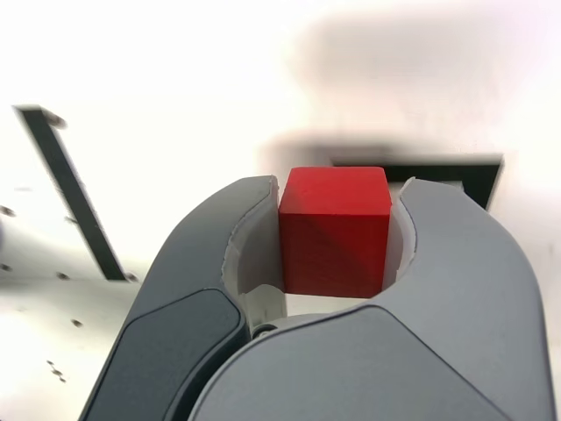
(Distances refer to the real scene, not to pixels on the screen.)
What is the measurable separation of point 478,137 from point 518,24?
2.16 inches

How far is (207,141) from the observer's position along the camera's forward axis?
20.6 cm

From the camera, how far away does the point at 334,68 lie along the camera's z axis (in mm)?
176

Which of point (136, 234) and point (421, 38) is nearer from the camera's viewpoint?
point (421, 38)

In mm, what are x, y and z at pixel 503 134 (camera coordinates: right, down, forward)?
(124, -42, 186)

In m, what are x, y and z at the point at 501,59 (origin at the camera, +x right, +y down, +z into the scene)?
(0.109, -0.074, 0.165)

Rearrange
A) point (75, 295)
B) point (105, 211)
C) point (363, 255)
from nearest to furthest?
point (363, 255) < point (105, 211) < point (75, 295)

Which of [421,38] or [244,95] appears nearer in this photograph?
[421,38]

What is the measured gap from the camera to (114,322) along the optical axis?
0.324 m

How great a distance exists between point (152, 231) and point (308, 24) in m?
0.174

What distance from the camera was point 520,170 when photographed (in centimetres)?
19.6

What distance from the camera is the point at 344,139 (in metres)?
0.197

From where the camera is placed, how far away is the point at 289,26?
167 millimetres

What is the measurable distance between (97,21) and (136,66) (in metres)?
0.026

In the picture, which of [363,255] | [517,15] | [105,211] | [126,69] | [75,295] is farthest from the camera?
[75,295]

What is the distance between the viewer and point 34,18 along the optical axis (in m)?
0.176

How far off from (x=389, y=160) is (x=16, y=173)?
0.249 m

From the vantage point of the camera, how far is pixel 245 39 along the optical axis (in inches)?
6.77

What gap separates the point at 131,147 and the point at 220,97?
0.068 m

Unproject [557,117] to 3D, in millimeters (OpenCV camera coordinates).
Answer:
(147, -49, 178)

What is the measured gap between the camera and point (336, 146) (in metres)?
0.200

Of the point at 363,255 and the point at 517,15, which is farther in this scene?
the point at 517,15

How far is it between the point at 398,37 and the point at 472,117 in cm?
6.0
